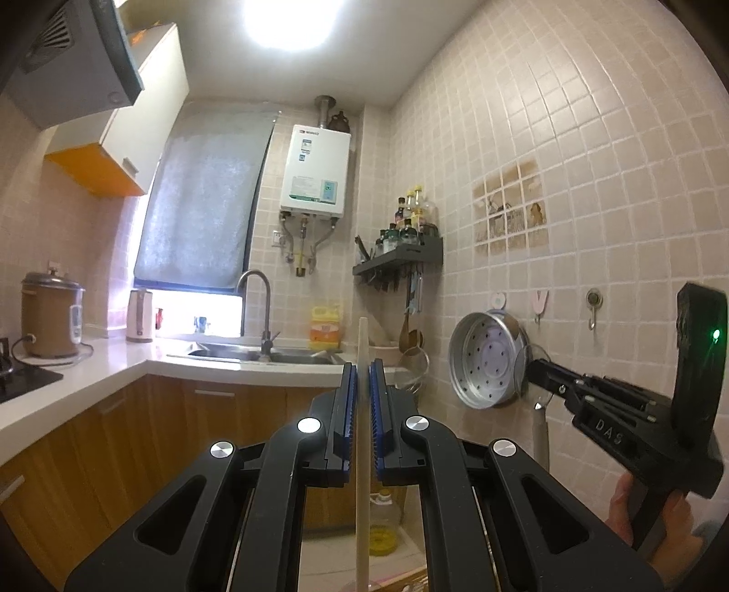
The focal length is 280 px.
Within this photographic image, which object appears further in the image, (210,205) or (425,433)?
(210,205)

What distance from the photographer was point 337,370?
3.238 ft

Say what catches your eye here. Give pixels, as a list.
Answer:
- wooden utensil handle (362,456)

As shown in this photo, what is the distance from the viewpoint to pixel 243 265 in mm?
1389

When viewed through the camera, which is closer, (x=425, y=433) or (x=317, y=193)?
(x=425, y=433)

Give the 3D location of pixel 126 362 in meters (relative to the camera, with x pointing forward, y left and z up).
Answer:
(0.630, 0.750, -0.192)

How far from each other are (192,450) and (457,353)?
97.6 cm

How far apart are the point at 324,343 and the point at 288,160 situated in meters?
1.00

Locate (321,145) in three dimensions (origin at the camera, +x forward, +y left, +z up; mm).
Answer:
(1393, 240, 877)

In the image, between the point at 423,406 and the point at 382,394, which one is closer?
the point at 382,394

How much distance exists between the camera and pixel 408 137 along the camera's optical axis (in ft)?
4.23

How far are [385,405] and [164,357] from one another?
3.399ft

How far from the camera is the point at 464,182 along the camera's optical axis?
0.87 meters

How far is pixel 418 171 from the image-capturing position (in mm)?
1178

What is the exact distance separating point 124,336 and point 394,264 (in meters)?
1.31

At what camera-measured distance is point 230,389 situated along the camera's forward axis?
0.82 metres

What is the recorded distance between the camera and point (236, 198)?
1.37 metres

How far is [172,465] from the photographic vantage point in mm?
725
